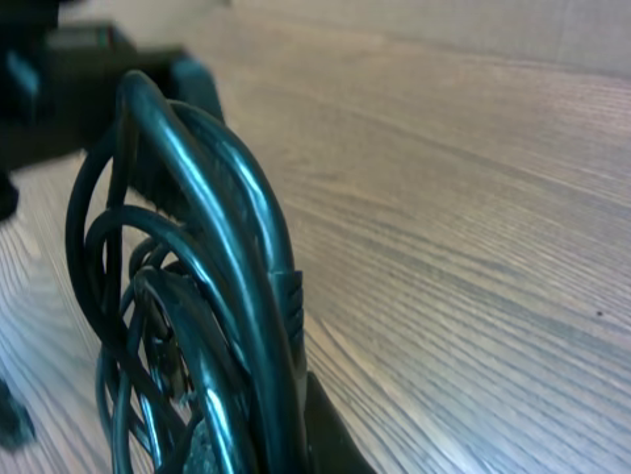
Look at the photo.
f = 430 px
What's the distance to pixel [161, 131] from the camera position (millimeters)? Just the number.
74
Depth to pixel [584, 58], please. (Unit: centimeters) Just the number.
44.9
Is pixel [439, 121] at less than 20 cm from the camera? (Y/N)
N.
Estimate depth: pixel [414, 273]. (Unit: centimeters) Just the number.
33.3
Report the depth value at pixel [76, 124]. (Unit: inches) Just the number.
5.5
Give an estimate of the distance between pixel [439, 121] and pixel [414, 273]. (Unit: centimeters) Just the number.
19.5
